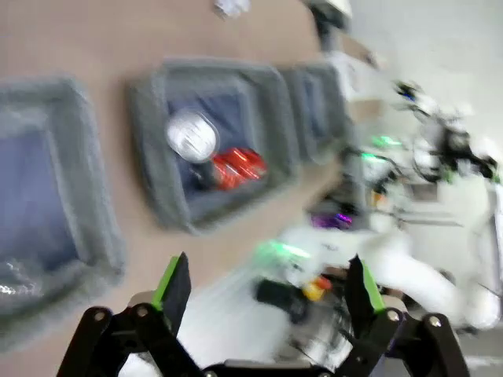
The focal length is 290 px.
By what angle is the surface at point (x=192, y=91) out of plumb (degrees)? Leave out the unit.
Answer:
82
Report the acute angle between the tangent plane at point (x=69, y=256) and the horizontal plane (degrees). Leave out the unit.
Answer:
4
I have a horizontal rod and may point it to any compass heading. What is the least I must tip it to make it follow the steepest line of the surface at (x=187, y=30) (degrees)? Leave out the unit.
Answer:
0
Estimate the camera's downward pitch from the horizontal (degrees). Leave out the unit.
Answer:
37
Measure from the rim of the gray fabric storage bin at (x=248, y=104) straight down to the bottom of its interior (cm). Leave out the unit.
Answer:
7.4
